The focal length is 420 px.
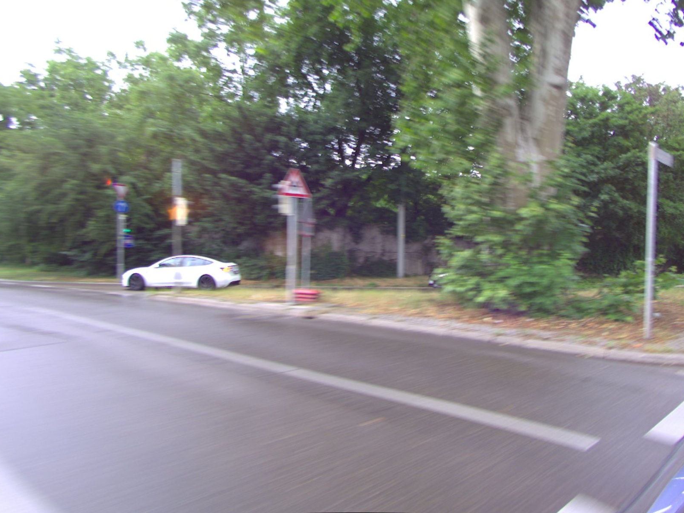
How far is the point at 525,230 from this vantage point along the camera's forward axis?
870cm

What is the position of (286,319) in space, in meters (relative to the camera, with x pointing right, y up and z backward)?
(-1.23, -1.35, -9.57)

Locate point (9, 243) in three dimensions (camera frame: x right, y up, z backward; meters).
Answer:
(-17.39, 0.69, -23.00)

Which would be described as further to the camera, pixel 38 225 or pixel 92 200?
pixel 38 225

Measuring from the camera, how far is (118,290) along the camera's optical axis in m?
16.8

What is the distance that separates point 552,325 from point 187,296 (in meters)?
10.5

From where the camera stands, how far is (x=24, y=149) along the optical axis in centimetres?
2195

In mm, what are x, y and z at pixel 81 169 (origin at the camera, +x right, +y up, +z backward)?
(-13287, 4288, -22229)

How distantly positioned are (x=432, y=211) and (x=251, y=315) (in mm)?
15567

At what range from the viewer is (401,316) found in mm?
8787

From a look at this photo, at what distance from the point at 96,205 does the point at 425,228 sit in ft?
55.8

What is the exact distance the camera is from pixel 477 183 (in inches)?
337

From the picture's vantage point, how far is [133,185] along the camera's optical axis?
2390cm

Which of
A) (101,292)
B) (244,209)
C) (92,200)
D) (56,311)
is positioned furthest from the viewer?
(92,200)

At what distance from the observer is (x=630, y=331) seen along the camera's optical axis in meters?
6.90

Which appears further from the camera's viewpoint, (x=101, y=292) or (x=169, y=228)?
(x=169, y=228)

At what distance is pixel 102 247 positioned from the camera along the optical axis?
22399mm

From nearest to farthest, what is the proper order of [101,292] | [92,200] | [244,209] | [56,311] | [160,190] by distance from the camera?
[56,311], [101,292], [244,209], [92,200], [160,190]

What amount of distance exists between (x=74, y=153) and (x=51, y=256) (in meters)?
9.83

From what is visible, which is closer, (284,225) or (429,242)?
(284,225)

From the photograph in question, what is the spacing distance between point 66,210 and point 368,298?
60.2ft

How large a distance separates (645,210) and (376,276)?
14380mm

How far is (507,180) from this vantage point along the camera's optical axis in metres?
8.74
